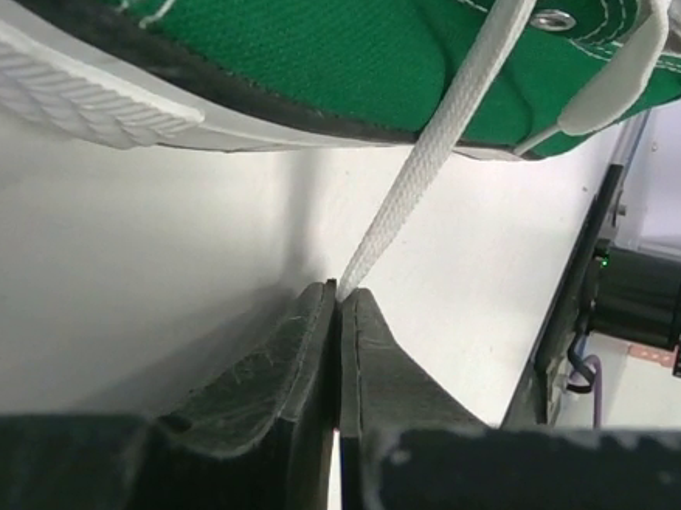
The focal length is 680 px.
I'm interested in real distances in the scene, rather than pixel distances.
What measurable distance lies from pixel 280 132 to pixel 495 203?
18.2cm

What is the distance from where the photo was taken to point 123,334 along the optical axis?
10.9cm

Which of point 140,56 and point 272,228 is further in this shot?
point 272,228

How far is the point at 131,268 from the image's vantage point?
107mm

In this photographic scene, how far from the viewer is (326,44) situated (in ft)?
0.311

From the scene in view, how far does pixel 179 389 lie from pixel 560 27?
0.102 meters

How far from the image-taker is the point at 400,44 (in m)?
0.111

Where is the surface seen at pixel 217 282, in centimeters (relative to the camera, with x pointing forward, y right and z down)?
(12.6, -2.3, 0.5)

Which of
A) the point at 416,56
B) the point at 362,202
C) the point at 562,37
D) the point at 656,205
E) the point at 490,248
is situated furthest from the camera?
the point at 656,205

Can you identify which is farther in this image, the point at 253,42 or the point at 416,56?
the point at 416,56

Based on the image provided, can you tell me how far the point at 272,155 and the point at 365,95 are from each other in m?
0.030

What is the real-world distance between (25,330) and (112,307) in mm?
15

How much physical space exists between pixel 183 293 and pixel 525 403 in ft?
1.037

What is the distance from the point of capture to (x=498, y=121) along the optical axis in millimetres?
146

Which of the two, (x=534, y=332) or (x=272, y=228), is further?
(x=534, y=332)

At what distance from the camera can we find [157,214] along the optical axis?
0.109 m

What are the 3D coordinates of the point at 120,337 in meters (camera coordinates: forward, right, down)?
(0.109, -0.035, 0.013)

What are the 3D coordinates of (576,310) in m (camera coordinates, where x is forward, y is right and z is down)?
(0.434, 0.154, 0.036)

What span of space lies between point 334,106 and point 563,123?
0.074m

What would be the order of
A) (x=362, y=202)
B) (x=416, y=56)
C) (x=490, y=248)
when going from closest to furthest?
(x=416, y=56) → (x=362, y=202) → (x=490, y=248)

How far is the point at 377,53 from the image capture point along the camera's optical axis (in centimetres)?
10.6

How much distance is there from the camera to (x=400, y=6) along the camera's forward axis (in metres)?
0.106

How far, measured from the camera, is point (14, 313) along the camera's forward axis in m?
0.091
